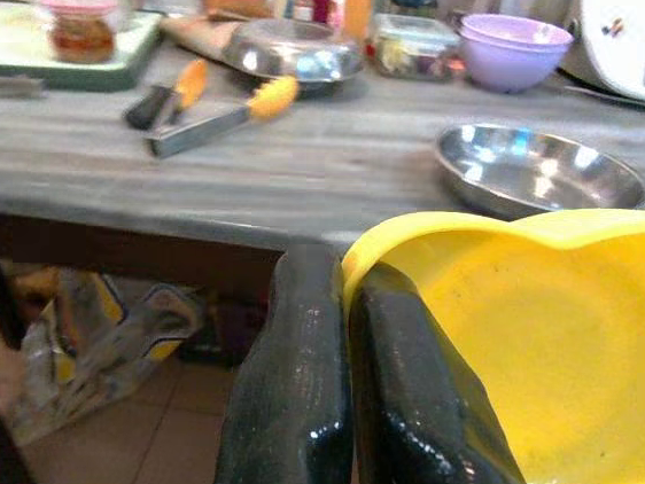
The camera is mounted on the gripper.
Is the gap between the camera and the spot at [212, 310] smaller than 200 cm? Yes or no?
yes
